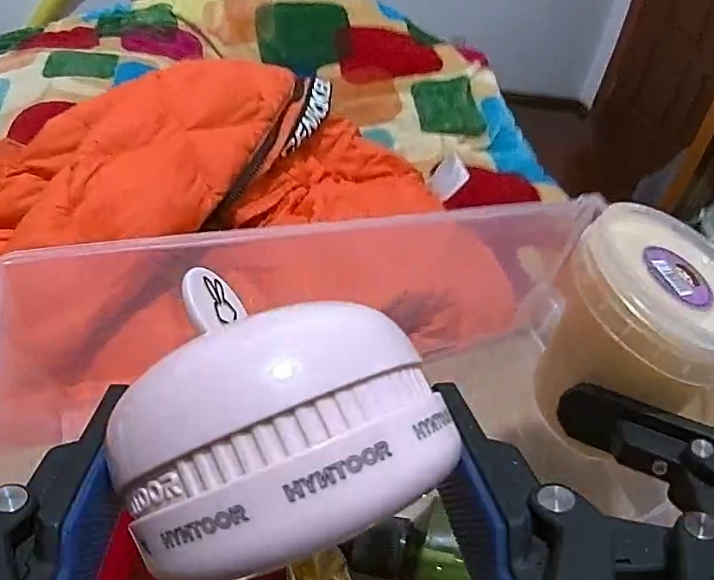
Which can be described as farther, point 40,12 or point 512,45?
point 512,45

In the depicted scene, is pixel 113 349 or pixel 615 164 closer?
pixel 113 349

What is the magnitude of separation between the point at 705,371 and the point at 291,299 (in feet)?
0.47

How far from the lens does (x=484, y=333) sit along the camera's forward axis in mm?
269

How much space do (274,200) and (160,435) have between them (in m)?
0.25

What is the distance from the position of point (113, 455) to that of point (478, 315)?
0.20m

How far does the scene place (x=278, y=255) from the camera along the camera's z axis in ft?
0.59

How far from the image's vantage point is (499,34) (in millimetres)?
1987

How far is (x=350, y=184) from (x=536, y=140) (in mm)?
1965

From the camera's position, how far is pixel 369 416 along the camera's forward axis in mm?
78

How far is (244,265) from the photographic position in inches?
6.94

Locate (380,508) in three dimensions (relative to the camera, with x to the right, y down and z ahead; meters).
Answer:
(0.004, 0.034, 0.079)

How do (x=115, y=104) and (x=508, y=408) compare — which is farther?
(x=115, y=104)

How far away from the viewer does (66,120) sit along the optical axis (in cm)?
26.9

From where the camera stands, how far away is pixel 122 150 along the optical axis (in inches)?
10.04

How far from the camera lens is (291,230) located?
0.578 feet

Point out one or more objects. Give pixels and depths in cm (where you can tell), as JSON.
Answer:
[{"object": "clear plastic bin", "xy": [199, 254]}, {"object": "tub", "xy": [656, 306], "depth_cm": 12.7}, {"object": "round pink gadget", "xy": [285, 435], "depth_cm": 7.2}, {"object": "orange jacket", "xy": [78, 211], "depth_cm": 23.2}]

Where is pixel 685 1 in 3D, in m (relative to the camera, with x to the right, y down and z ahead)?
(1.426, -1.148, 1.652)
